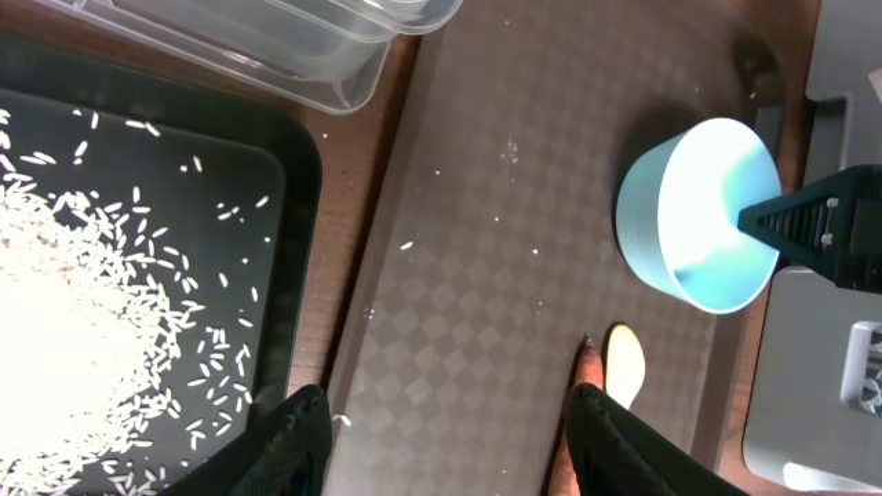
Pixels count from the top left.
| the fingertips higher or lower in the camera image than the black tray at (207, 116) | Lower. |
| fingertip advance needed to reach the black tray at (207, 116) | 5 inches. |
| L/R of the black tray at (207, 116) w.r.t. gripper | Left. |
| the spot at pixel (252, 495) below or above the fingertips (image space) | Below. |
